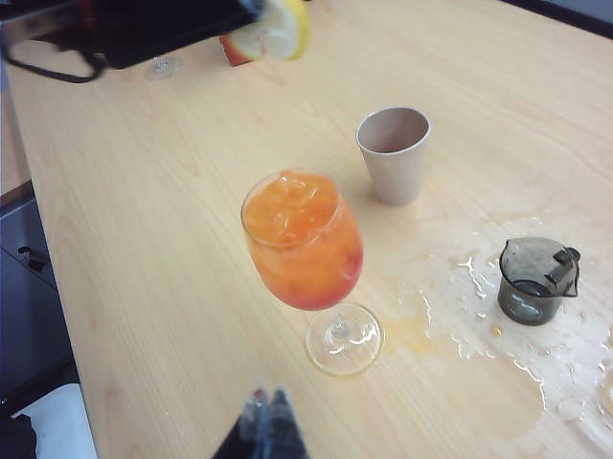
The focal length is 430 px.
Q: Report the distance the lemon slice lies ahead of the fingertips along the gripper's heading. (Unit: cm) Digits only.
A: 18.7
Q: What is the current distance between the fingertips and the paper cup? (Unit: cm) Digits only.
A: 36.5
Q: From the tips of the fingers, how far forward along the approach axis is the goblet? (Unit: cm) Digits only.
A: 15.0
